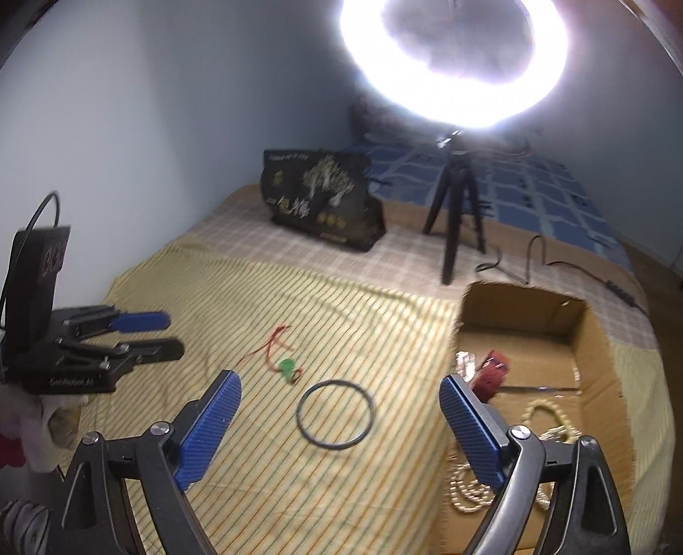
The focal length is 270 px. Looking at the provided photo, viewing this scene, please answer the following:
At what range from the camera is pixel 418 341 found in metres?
0.284

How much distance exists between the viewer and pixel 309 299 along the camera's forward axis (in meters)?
0.351

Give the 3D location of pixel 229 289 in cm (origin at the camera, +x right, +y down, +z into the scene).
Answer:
(-16.7, 1.6, 38.4)

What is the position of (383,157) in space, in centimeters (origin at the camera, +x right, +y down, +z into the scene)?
(14.8, -42.5, 89.4)

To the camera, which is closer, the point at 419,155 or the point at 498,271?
the point at 498,271

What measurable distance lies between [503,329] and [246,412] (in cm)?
29.7

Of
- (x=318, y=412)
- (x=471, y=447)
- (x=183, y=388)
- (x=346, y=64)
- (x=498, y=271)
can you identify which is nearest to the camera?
(x=471, y=447)

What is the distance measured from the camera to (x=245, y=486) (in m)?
0.177

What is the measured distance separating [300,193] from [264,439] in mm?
376

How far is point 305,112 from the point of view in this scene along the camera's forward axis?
0.810 metres

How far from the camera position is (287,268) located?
40.5cm

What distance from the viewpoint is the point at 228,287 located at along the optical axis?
388 mm

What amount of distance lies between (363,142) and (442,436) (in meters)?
1.166

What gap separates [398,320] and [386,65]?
1.026 ft

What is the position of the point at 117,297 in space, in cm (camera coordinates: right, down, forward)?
(-42.7, 2.8, 39.3)

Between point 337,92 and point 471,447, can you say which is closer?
point 471,447

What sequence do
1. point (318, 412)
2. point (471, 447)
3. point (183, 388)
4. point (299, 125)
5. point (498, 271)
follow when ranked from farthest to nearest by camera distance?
point (299, 125)
point (498, 271)
point (183, 388)
point (318, 412)
point (471, 447)

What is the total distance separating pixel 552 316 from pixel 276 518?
349 millimetres

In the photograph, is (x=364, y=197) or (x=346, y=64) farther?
(x=346, y=64)

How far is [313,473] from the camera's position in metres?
0.188

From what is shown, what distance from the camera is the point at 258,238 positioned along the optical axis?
1.598 feet

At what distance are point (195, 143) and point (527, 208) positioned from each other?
2.714 ft

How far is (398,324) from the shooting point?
0.306 metres
